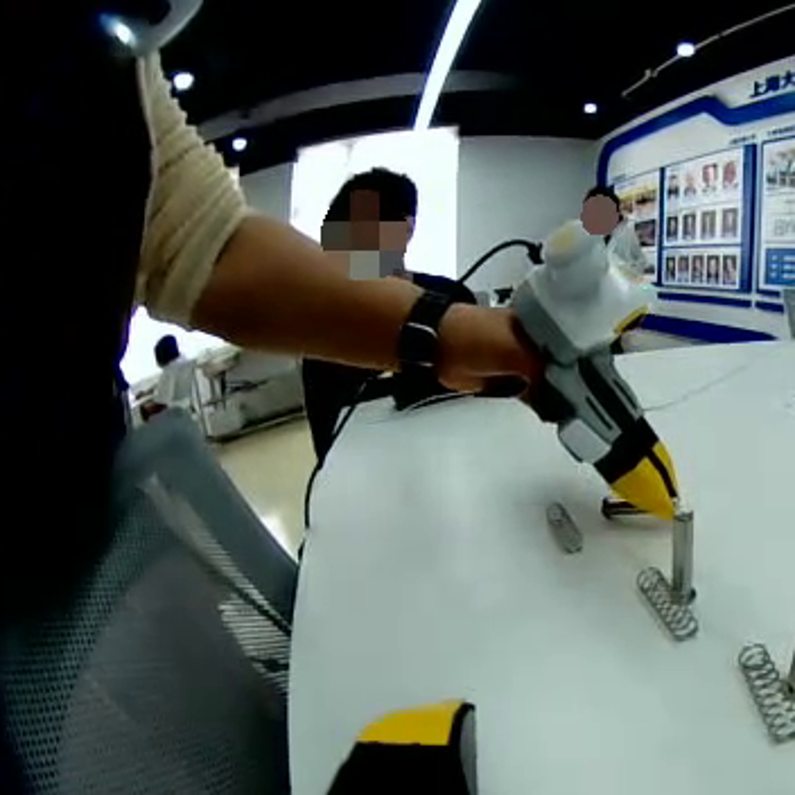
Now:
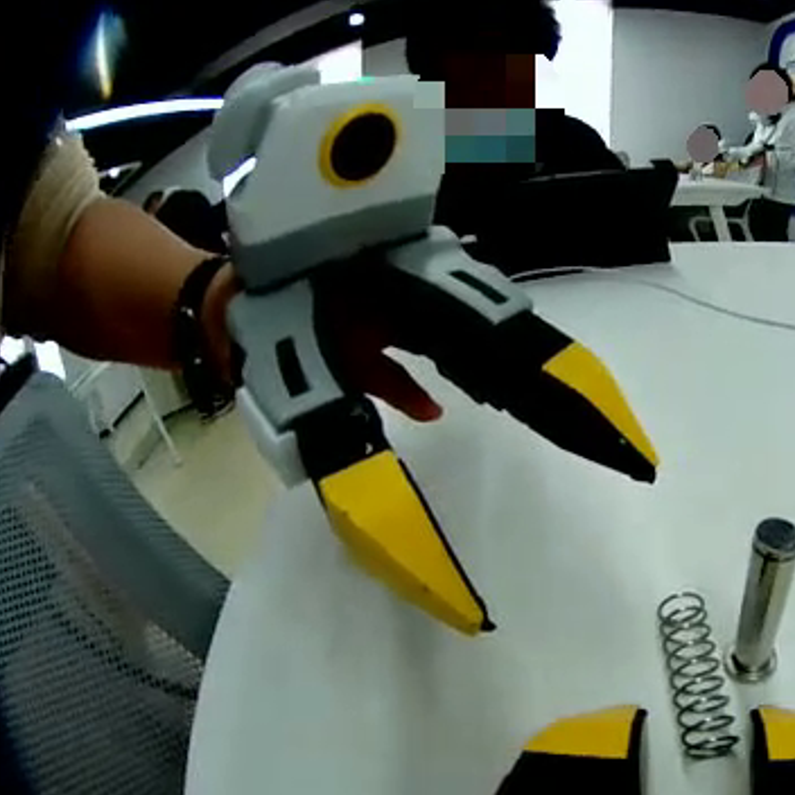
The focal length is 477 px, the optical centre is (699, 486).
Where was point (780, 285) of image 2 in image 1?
hidden
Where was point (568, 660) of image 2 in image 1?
[509, 532]
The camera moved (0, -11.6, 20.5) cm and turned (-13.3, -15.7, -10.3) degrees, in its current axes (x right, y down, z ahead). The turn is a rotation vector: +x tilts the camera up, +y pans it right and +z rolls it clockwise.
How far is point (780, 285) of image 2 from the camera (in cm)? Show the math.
Same point in image 1: hidden, so can't triangulate
Depth by eye ~ 45.8 cm
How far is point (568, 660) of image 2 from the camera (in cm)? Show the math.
Same point in image 1: (509, 532)
Lens distortion: too large to triangulate
Depth by eye ~ 13.8 cm
